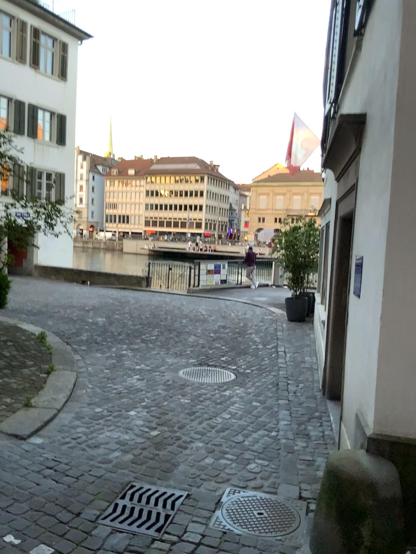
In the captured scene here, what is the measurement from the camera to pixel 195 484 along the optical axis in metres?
3.04

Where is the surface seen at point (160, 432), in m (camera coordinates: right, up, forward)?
(-0.39, -1.33, 3.79)

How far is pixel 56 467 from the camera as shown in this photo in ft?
9.96

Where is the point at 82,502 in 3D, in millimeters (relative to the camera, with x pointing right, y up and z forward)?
(-729, -1351, 2688)

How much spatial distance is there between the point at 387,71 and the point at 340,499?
2.19m

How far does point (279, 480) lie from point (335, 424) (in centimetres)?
122

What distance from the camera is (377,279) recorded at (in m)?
2.46

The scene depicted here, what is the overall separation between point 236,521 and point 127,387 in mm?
2402

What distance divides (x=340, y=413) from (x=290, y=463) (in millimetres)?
548

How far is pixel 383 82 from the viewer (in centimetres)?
247

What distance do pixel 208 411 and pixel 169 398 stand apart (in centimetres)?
47

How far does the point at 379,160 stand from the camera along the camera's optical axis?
8.22ft

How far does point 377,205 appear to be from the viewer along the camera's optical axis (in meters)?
2.53

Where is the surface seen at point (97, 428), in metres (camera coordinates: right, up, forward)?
(-0.89, -1.28, 3.74)

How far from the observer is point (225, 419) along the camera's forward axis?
4.19 m

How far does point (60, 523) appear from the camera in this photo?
8.03 feet

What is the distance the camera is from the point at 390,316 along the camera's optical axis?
2324mm
